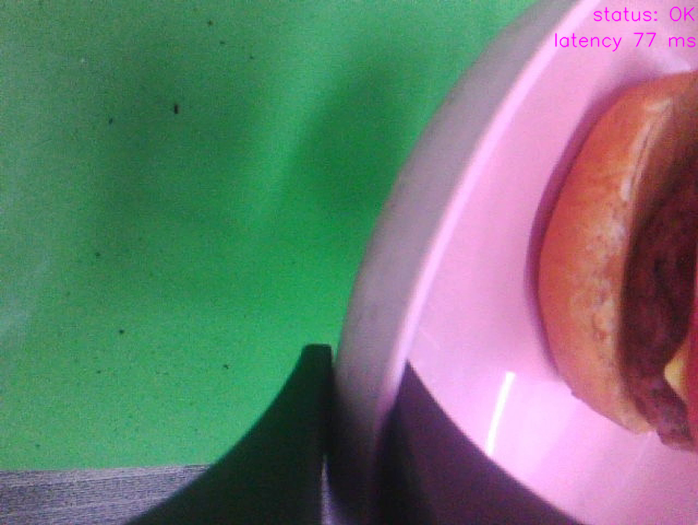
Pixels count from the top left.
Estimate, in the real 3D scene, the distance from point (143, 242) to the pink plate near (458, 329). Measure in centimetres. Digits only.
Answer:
10.9
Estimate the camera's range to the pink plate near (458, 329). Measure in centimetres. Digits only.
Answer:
13.5
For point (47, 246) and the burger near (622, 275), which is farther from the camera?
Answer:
point (47, 246)
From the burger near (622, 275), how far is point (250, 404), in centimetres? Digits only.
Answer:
14.7
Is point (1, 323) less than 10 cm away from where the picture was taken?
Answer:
no
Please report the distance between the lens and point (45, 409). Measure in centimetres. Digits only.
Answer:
17.9
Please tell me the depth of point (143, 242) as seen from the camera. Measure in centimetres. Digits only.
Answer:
18.2
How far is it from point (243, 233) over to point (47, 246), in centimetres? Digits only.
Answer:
6.3
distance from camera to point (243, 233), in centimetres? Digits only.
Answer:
20.1
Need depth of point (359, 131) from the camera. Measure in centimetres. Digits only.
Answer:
21.8
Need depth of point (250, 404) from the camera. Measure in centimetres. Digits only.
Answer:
21.9
